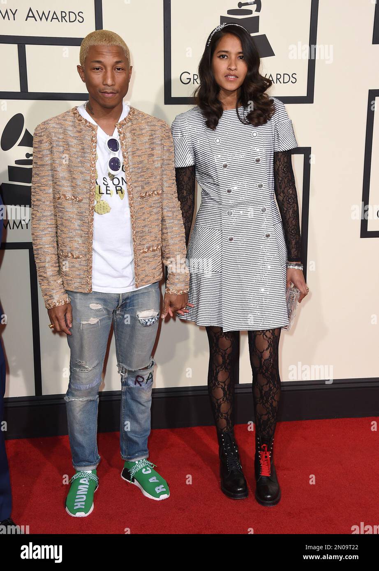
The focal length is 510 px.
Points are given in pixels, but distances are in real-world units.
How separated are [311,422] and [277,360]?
946 millimetres

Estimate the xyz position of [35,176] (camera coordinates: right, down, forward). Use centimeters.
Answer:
(-59, -42, 199)

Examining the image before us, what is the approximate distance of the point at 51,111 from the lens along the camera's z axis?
2.58m

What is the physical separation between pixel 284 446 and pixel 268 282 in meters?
1.03

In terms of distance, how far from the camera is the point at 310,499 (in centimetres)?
229

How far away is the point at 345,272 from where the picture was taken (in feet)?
9.76

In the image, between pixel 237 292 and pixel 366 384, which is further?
pixel 366 384

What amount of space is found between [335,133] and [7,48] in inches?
68.4

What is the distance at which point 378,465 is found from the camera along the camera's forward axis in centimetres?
255

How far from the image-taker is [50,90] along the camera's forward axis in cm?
257

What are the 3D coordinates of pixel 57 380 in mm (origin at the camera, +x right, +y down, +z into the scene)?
(-733, 527, 2865)

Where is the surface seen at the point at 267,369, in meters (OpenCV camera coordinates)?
(0.35, 0.37, 2.28)

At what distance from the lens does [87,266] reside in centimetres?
204

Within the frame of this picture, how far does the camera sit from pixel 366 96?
2785mm

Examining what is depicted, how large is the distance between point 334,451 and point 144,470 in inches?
40.1

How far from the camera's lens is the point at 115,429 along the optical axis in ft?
9.67

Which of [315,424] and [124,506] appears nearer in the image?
[124,506]

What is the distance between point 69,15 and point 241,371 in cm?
209

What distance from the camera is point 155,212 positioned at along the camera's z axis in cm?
212

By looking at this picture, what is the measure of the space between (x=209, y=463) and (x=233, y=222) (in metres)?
1.23
